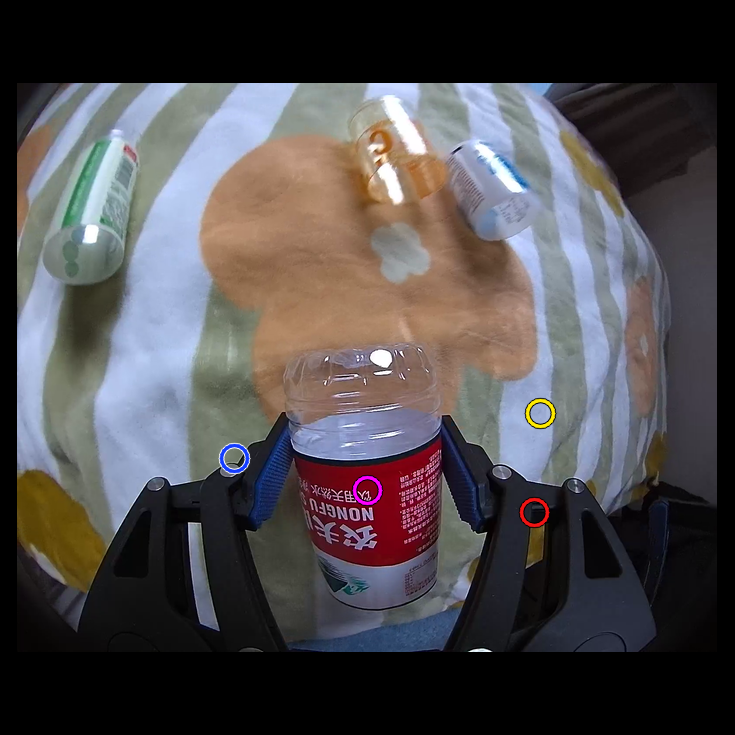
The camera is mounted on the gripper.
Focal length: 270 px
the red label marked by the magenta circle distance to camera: 81mm
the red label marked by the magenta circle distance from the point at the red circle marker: 56mm
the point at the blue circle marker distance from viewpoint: 129mm
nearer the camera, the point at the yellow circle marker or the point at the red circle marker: The point at the red circle marker
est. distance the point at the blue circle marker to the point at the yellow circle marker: 234mm
